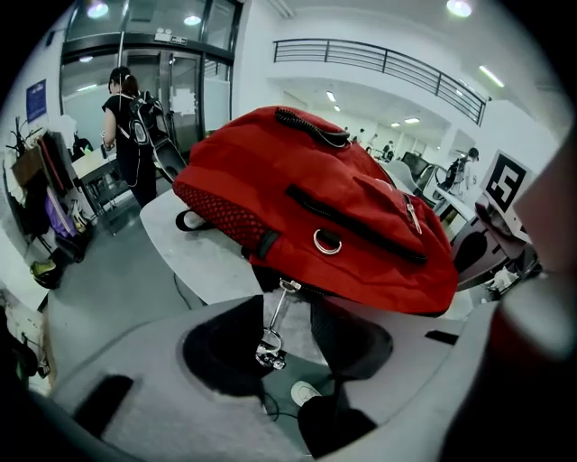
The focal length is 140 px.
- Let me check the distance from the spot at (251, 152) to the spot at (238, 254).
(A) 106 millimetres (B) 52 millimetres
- (A) 106 millimetres
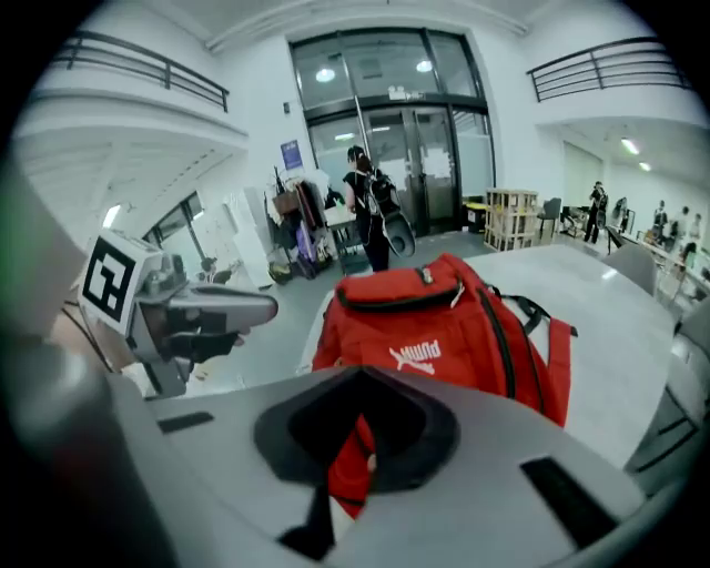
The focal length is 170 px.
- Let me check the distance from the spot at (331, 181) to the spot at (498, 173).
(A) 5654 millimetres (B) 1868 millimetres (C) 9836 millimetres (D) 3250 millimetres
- (D) 3250 millimetres
